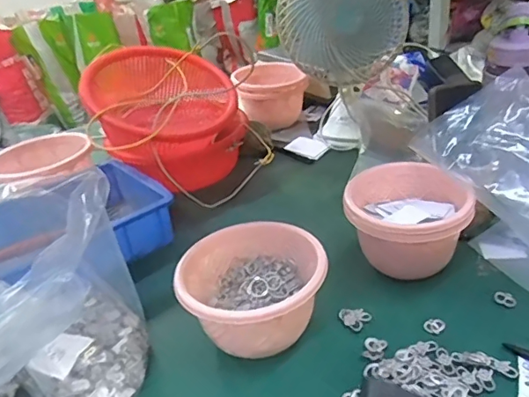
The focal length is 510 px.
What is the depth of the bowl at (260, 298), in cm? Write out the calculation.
Endpoints: (172, 279), (325, 278)
True span ≈ 16.1 cm
Apparent span = √((325 − 172)² + (279 − 278)²) = 153 px
Depth = focal length × true span ÷ apparent span = 510 × 16.1 ÷ 153 = 53.7 cm
